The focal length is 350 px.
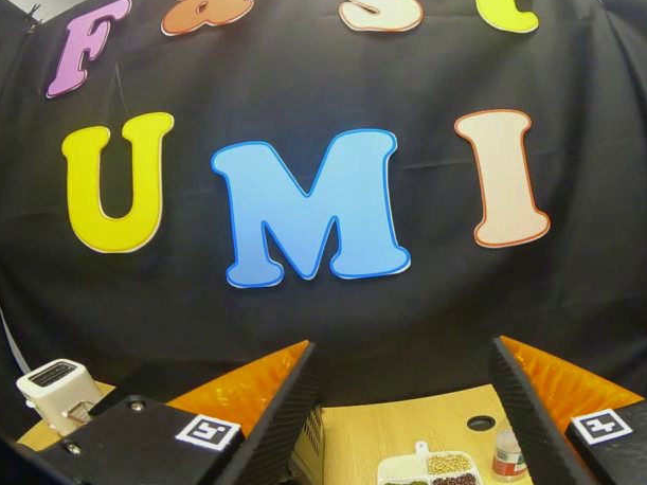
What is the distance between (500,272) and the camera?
574 mm

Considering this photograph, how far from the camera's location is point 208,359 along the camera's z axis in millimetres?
644

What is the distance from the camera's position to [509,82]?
53.1 centimetres

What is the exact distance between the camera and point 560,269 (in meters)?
0.560

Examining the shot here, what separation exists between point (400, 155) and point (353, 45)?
0.894 ft

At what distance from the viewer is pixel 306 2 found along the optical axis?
555 millimetres

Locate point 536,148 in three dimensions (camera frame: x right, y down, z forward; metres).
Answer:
(0.405, -0.200, 0.538)

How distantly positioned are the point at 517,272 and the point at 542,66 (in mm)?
505

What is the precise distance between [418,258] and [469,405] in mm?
356

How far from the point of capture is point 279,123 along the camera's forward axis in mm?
581

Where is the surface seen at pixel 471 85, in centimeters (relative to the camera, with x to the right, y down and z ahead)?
(27.4, -34.1, 54.1)

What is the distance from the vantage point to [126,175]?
0.603 m

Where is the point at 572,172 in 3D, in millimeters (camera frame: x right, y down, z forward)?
(489, -150, 530)

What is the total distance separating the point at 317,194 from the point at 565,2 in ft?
2.727

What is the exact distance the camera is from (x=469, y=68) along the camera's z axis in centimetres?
53.6

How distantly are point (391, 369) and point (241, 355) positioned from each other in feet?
0.961

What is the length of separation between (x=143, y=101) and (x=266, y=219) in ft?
1.310

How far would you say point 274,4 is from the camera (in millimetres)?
560
